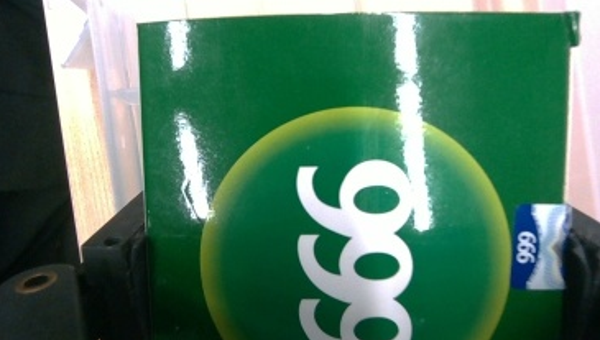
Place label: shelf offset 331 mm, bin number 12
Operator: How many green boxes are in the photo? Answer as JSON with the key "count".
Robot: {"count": 1}
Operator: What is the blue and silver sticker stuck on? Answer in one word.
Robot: Box
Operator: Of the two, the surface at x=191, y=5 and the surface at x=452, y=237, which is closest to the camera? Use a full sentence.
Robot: In the depth comparison of the surface at x=191, y=5 and the surface at x=452, y=237, the closer one is the surface at x=452, y=237.
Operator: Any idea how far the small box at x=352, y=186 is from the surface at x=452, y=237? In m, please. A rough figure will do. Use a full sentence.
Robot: The estimated distance from the surface at x=452, y=237 to the small box at x=352, y=186 is 0.02 metres.
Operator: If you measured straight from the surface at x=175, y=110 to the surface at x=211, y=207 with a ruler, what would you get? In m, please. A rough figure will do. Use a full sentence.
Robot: The direct distance between the surface at x=175, y=110 and the surface at x=211, y=207 works out to 0.02 metres.
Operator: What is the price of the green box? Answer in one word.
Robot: Unknown
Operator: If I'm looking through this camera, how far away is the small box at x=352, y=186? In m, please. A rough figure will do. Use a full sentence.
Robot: The camera is separated from the small box at x=352, y=186 by 0.06 metres.
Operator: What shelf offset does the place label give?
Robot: The shelf offset on the label is 331 mm.
